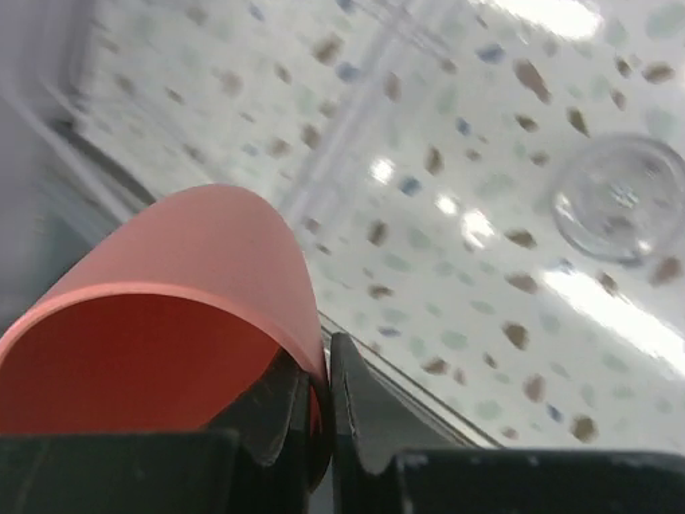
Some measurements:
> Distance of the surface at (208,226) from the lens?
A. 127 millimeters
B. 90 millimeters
A
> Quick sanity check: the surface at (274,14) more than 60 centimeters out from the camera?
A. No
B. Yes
A
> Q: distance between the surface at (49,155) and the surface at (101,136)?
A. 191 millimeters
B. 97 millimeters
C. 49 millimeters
B
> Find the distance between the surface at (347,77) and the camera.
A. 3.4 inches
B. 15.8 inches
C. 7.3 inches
B
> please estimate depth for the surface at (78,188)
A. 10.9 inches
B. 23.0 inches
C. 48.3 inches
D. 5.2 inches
B
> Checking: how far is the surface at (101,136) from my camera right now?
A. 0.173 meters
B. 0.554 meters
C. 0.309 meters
B
